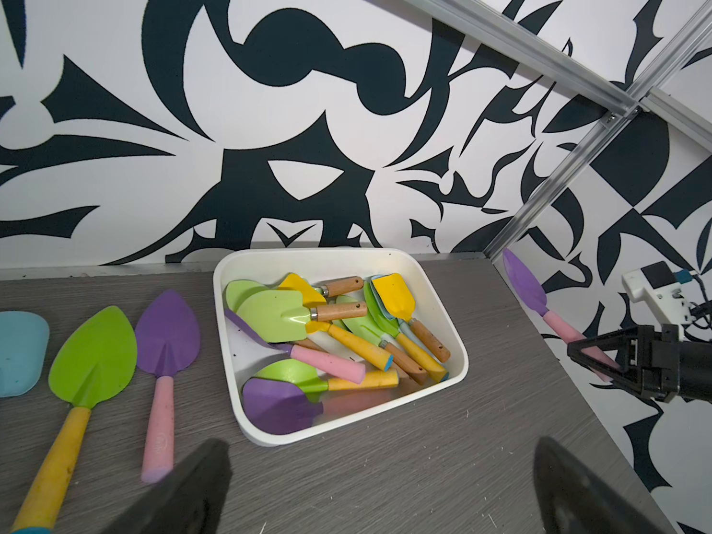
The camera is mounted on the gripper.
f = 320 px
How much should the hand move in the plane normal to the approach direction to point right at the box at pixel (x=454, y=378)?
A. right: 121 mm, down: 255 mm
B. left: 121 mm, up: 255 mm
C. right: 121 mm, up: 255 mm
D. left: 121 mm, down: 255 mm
A
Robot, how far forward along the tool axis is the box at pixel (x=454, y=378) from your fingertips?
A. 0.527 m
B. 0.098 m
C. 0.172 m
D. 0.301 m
D
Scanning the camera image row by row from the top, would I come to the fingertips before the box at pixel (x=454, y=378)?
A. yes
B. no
B
